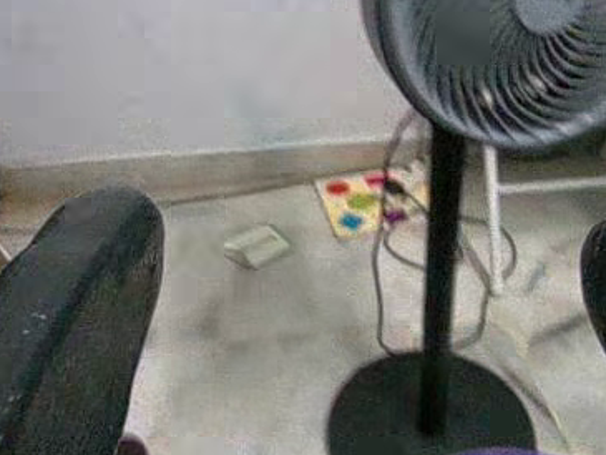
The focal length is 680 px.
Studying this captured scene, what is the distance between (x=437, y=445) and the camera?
940 millimetres

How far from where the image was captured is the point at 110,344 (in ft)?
0.261

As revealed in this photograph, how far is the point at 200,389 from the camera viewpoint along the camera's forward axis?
1.050 metres

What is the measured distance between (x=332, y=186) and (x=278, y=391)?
534mm

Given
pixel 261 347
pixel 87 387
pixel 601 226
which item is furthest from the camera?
pixel 261 347

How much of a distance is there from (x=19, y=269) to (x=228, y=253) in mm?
1225

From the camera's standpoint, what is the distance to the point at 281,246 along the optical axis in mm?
1298

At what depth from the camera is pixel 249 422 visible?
100.3 centimetres

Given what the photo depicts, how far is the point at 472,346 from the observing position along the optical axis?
1.092 m

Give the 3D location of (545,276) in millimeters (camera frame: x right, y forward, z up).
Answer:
(437, 1212, -88)

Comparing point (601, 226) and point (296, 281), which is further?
point (296, 281)

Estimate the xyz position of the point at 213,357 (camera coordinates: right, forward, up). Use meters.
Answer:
(-0.142, 1.096, -0.206)

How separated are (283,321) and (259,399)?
15.9 cm

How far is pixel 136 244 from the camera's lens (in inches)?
3.43

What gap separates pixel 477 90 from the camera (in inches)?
21.18

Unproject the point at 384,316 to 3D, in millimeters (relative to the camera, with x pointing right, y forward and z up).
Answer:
(138, 1160, -150)

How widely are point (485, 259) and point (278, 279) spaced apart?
0.383 m

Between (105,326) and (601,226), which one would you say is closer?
(105,326)

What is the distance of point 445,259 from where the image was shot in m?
0.784

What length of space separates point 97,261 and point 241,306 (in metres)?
1.119

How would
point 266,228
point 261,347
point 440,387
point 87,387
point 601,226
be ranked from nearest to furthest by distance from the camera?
point 87,387, point 601,226, point 440,387, point 261,347, point 266,228

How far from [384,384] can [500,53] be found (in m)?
0.620

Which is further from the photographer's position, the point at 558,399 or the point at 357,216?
the point at 357,216
